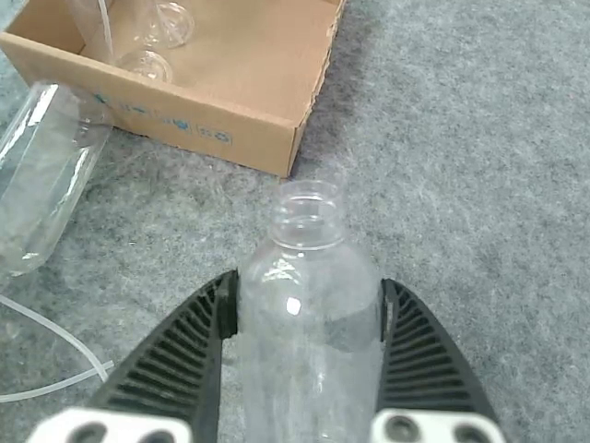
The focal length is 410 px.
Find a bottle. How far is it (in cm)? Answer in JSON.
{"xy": [309, 351], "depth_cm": 13.4}
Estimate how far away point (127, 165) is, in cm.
24.8
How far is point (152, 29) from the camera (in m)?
0.29
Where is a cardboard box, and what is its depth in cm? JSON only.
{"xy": [231, 125], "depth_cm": 21.3}
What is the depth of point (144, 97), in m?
0.21
